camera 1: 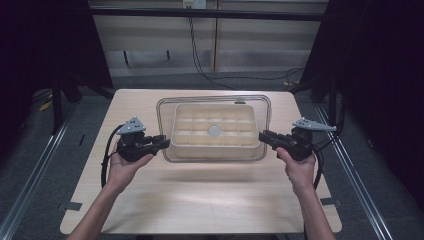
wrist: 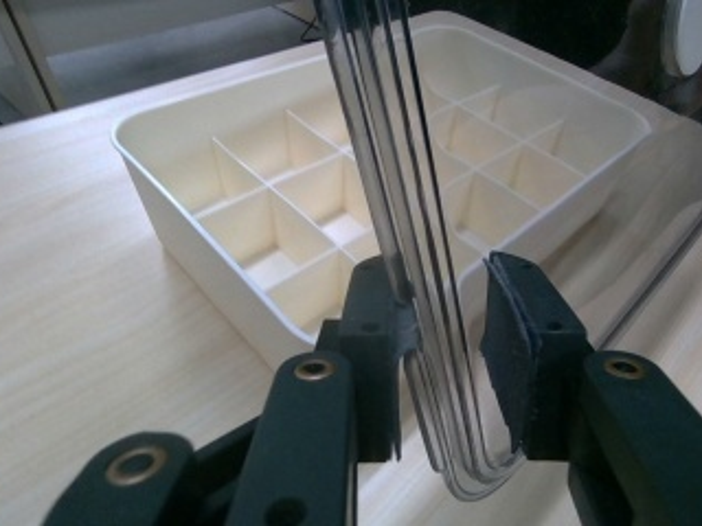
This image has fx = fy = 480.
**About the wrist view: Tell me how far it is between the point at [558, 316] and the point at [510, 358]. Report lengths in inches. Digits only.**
0.5

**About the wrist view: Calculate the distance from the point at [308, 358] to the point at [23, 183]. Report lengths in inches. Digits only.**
13.8

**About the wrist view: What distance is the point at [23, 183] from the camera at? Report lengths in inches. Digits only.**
13.5

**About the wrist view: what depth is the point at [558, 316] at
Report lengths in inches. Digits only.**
3.1

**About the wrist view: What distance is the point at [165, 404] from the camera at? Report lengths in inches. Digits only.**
9.5

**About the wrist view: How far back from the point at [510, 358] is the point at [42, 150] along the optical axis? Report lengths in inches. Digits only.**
11.1

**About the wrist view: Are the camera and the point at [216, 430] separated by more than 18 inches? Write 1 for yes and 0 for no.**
0

